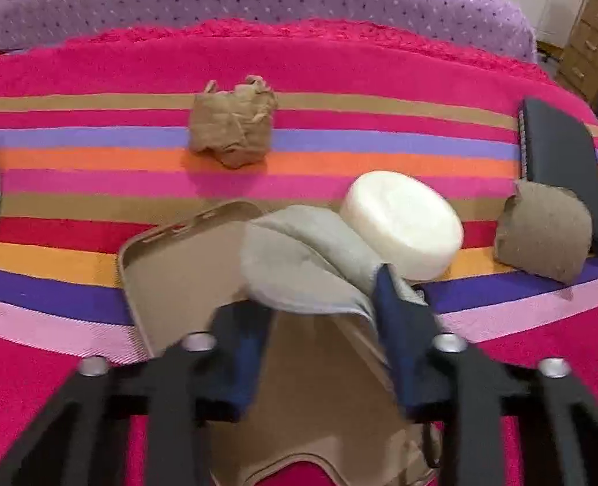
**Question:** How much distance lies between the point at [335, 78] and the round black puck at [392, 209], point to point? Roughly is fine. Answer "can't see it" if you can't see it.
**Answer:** can't see it

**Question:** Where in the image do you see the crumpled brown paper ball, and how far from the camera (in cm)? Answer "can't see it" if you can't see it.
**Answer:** [234, 131], 17 cm

